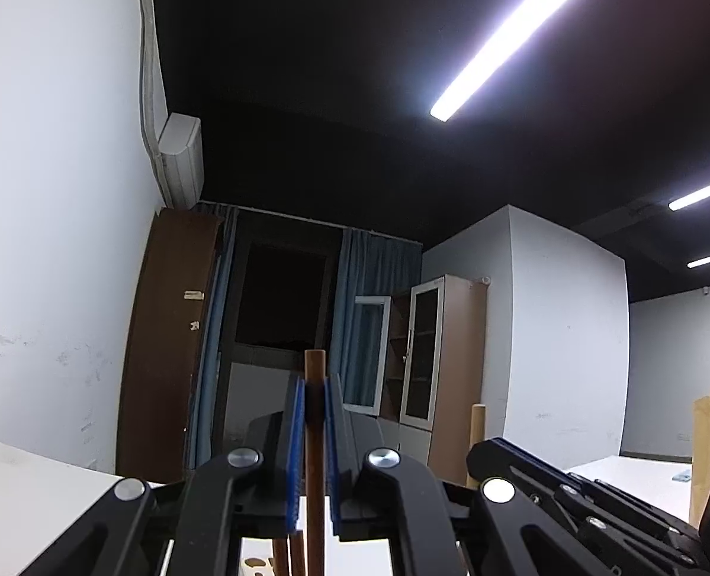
I'm trying to figure out if the point at (69, 167) or the dark brown chopstick at pixel (315, 437) is closer to the camera. Which? Answer in JSON.
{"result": "dark brown chopstick at pixel (315, 437)"}

I'm wondering how far the point at (282, 265) is from the point at (613, 440). Report lengths in metres. Answer in JSON.
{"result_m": 3.60}

What's the z-distance of the point at (435, 440) from the camera? Report lengths in metres. Answer in JSON.
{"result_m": 2.20}

